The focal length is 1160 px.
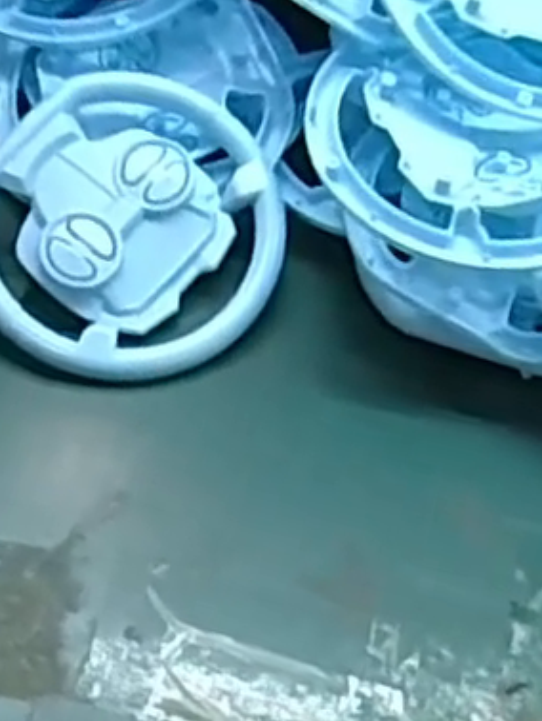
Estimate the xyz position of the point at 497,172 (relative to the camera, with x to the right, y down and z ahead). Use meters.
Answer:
(0.068, -0.057, 0.360)

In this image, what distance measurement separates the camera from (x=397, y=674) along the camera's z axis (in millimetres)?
315

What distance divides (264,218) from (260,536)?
109mm

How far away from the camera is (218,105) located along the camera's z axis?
0.389 metres

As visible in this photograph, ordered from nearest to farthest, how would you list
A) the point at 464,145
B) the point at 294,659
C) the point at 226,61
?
the point at 294,659, the point at 464,145, the point at 226,61

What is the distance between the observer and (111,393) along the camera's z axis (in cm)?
36.2

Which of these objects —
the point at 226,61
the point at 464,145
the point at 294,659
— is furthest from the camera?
the point at 226,61

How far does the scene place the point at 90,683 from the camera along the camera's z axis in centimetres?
30.0

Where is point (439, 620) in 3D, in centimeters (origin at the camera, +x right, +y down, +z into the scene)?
(4.7, 7.3, 32.7)

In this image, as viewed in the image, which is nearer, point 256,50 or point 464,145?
point 464,145

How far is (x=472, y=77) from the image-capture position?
0.358 meters

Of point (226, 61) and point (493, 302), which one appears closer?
point (493, 302)

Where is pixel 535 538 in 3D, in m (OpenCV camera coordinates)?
(0.078, 0.053, 0.348)

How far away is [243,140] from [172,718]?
19.0cm

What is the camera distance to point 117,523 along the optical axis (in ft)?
1.086

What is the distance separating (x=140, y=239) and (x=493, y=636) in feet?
0.532

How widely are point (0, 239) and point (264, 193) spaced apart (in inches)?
3.44

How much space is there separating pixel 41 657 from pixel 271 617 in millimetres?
64

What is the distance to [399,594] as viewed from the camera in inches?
12.97

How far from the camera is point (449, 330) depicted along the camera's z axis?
36.8 centimetres

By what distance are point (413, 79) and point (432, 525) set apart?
14.0cm

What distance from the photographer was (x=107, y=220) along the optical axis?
0.368m
